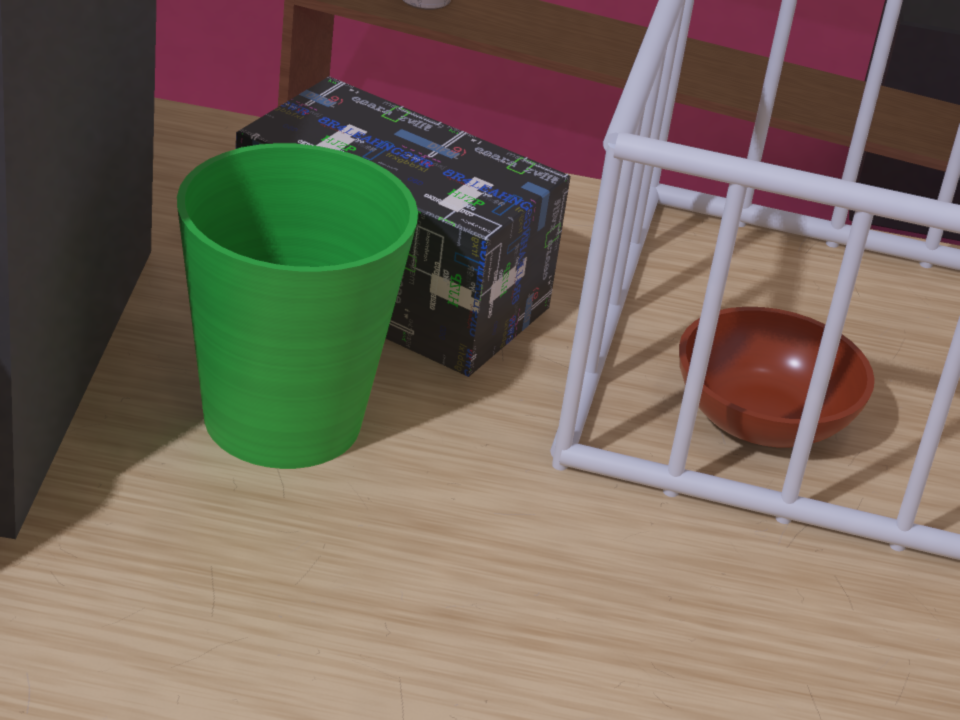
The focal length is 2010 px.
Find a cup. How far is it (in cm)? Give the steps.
Location: (284, 320)
Edge pixels: (289, 144), (329, 460)
Span in pixels = √((329 − 289)² + (460 − 144)²) = 319 px
True span ≈ 12.5 cm
Distance from the camera = focal length × true span ÷ span in pixels = 2010 × 12.5 ÷ 319 = 78.8 cm
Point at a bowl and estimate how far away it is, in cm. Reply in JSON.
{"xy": [774, 375], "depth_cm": 86.8}
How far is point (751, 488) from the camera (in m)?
0.793
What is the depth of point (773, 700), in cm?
71.5
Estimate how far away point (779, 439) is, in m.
0.811
